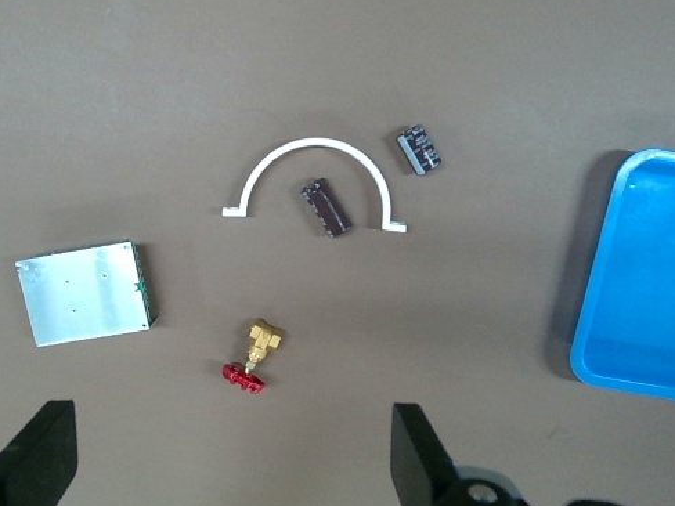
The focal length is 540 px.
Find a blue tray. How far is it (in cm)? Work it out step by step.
Position in the image: (639, 342)
Opposite edges: (638, 152), (638, 393)
Span in the image = 393 - 152 = 241 px
True span ~ 26.5 cm
Distance = focal length * true span / span in the image = 540 * 26.5 / 241 = 59.4 cm
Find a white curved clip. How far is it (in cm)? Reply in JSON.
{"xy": [316, 141], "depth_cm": 56.5}
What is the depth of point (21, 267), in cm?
57.6
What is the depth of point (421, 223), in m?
0.597
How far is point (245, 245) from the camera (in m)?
0.605
